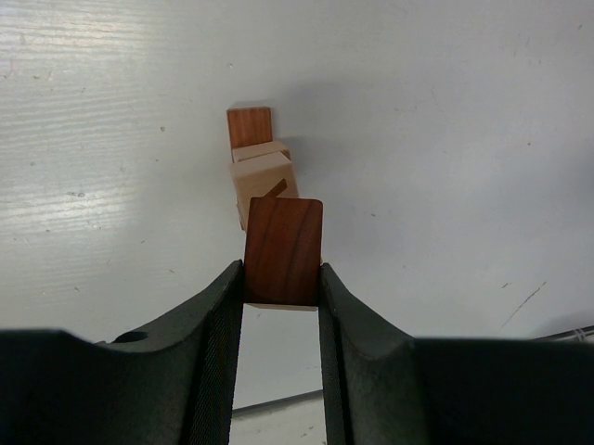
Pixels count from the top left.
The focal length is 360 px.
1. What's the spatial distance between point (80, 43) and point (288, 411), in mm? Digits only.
370
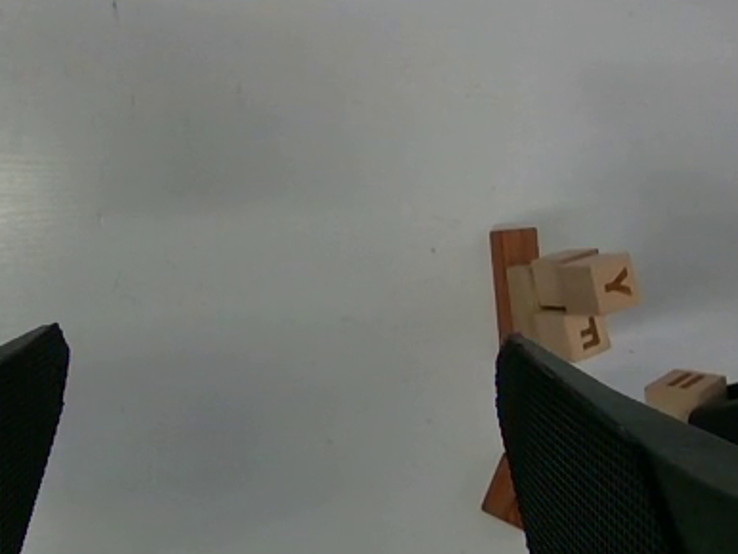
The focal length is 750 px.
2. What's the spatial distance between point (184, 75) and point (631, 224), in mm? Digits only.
348
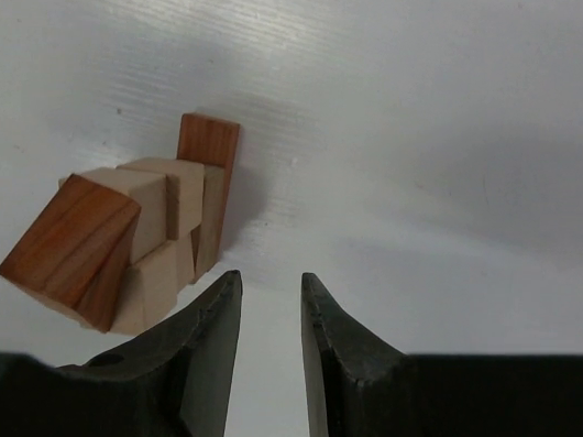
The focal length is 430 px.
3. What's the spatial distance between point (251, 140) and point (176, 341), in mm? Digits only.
177
